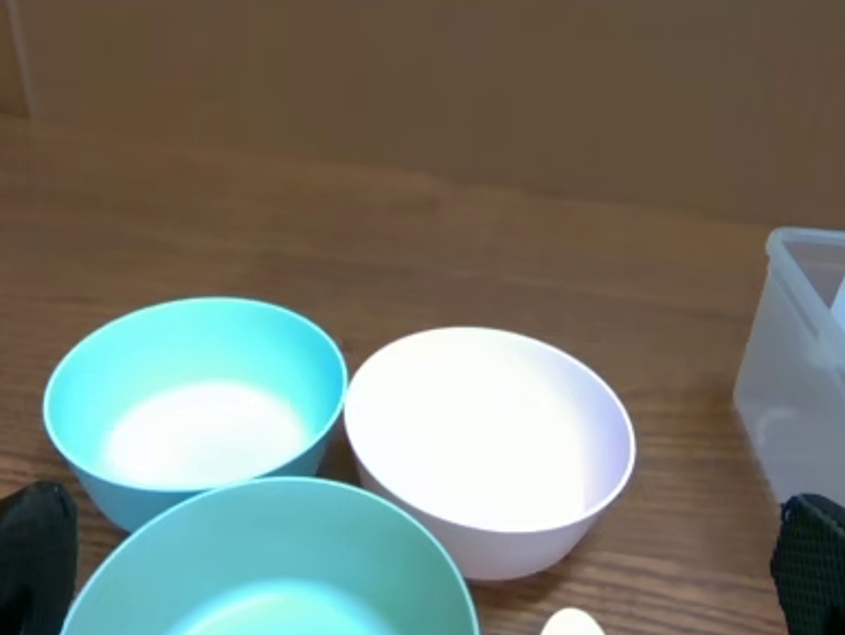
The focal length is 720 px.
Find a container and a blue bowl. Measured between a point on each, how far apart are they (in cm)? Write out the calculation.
Container: pixel (286, 567), depth: about 25.7 cm
Blue bowl: pixel (194, 394), depth: about 34.7 cm
Difference across the image: about 7.9 cm
Depth difference = 34.7 - 25.7 = 9.0 cm
Total distance = sqrt(difference across the image^2 + depth difference^2) = sqrt(7.9^2 + 9.0^2) = 12.0 cm
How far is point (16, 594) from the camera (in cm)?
8.2
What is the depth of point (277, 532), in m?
0.254
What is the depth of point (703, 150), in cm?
58.2
